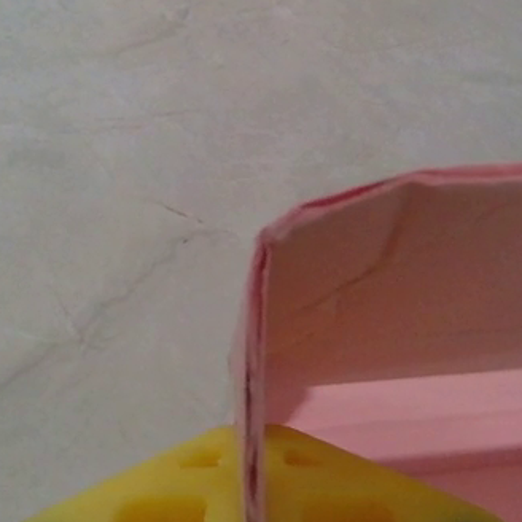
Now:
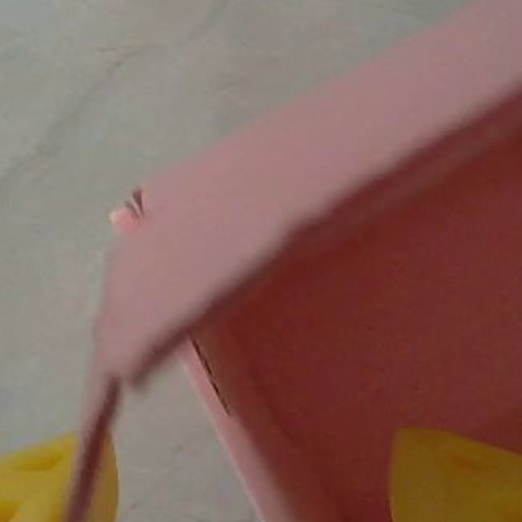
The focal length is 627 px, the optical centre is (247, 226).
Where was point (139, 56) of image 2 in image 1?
[209, 242]
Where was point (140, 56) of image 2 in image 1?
[211, 243]
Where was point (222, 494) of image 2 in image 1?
out of view
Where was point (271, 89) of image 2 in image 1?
hidden
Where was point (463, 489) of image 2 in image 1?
on the gripper
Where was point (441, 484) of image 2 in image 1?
on the gripper
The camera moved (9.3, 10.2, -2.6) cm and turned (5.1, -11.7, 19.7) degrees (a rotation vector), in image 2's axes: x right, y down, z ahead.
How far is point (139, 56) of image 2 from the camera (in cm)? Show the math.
Match in image 1: (209, 242)
Lens distortion: small
Without the rotation = (209, 242) rotated by (-5.1, 11.7, -19.7) degrees = (353, 288)
Disparity in y = 288 − 56 = 232 px
Pixels from centre = 288 − 226 = 62 px
Depth = (focal length × move down − pixels from centre × move ahead) / disparity = (627 × 10.2 − 62 × (-2.6)) / 232 = (6395.4 − (-161.2)) / 232 = 6556.6 / 232 = 28.3 cm
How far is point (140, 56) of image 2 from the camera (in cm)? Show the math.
Match in image 1: (211, 243)
Lens distortion: small
Without the rotation = (211, 243) rotated by (-5.1, 11.7, -19.7) degrees = (355, 288)
Disparity in y = 288 − 56 = 232 px
Pixels from centre = 288 − 226 = 62 px
Depth = (focal length × move down − pixels from centre × move ahead) / disparity = (627 × 10.2 − 62 × (-2.6)) / 232 = (6395.4 − (-161.2)) / 232 = 6556.6 / 232 = 28.3 cm
